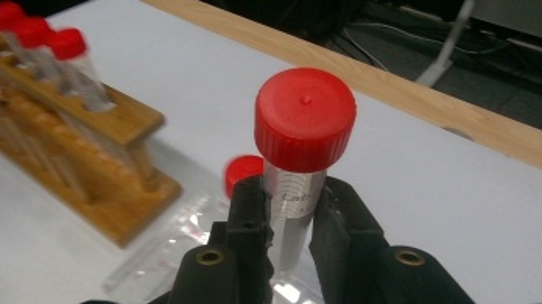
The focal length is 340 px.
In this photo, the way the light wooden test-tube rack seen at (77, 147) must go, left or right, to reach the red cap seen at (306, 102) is right.
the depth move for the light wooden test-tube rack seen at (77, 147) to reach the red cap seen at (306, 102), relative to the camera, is closer
